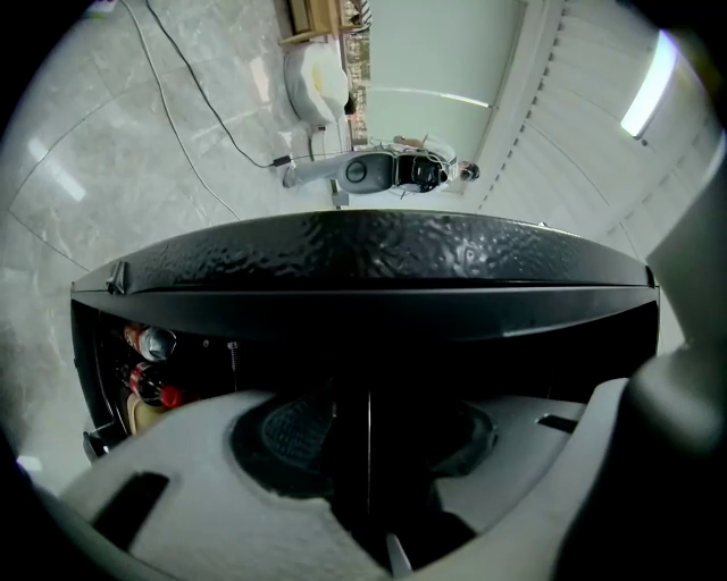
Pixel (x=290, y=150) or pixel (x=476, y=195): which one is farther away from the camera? Pixel (x=476, y=195).
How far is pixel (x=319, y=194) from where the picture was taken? 2.10 metres.
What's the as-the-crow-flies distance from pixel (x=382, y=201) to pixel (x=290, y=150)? 2.18 metres.
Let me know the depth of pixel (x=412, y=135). 2.02 metres.
